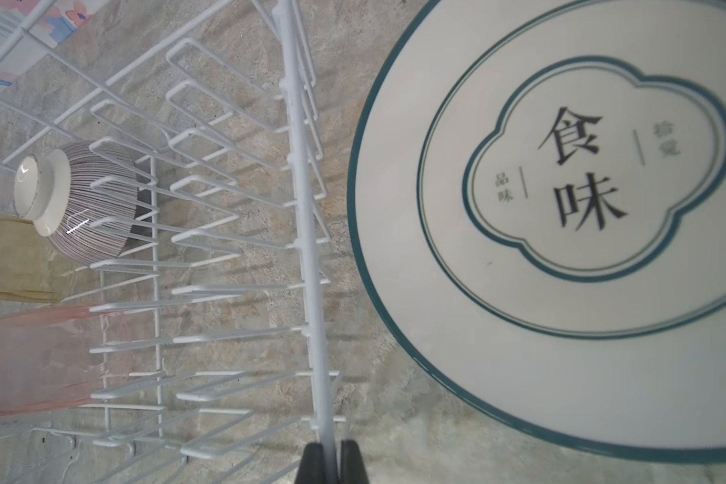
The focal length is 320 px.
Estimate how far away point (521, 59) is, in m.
0.14
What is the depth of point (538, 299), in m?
0.14
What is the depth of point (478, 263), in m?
0.15
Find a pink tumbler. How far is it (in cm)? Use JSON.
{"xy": [21, 365], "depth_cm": 21.8}
